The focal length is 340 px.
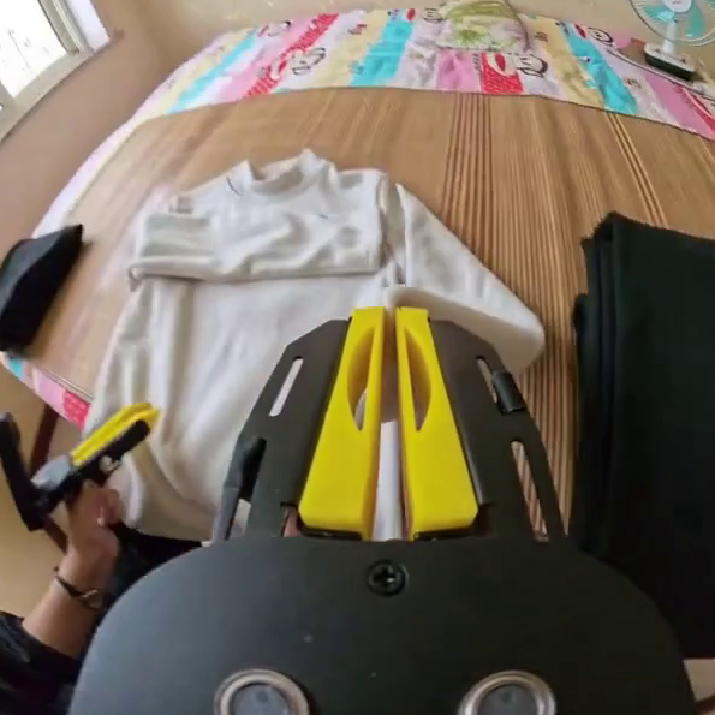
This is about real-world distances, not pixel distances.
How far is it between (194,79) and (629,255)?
1376 mm

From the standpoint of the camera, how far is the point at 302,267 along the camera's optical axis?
0.420 meters

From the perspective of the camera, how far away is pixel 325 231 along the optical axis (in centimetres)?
43.8

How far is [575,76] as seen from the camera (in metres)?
0.541

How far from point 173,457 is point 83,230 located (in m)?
0.633

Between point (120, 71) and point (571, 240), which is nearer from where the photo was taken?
point (571, 240)

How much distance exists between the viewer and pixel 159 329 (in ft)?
1.430

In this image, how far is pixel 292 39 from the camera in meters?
0.850

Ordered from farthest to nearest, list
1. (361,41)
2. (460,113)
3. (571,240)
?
(361,41) → (460,113) → (571,240)

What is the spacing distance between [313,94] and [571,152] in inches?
23.16

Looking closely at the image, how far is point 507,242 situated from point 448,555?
0.438 m

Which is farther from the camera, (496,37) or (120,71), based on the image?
(120,71)

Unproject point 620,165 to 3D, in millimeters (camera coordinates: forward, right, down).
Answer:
(414, 460, -324)

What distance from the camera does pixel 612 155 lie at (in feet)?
1.394

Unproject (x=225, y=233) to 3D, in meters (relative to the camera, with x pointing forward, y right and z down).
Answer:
(0.478, -0.207, -0.186)

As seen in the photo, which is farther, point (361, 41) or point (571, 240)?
point (361, 41)

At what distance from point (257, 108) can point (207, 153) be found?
7.00 inches

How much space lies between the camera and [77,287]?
1.832ft

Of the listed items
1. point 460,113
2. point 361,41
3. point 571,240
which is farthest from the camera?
point 361,41

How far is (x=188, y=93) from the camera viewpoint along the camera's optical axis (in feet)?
2.687

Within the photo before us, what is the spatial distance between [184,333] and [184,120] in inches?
28.61

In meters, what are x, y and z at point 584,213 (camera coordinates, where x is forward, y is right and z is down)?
(0.394, 0.332, -0.203)

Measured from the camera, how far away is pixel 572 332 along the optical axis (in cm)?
34.3
